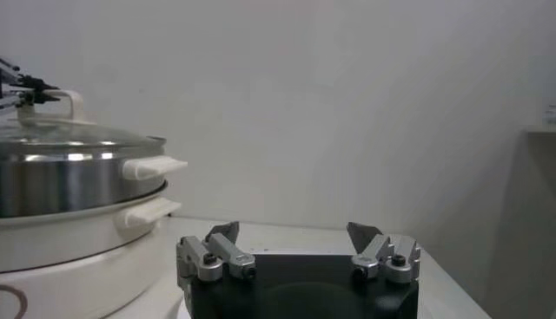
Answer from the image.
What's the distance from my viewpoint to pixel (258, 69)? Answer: Maybe 67.4 cm.
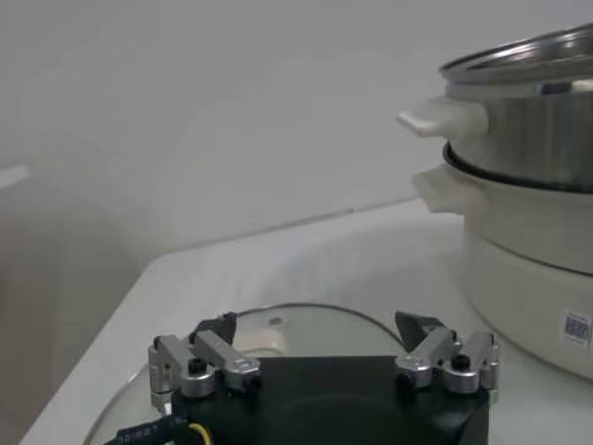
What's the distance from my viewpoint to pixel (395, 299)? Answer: Maybe 42.0 cm.
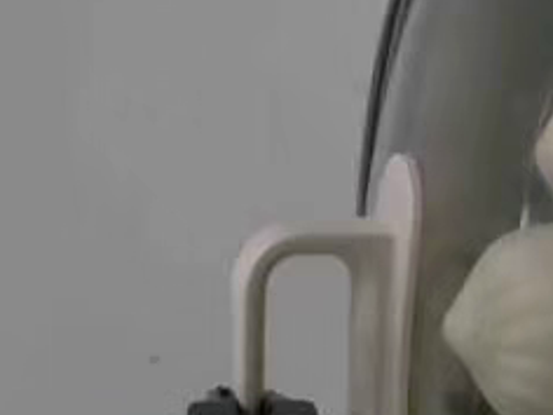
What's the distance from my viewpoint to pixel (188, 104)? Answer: Maybe 52.2 cm.
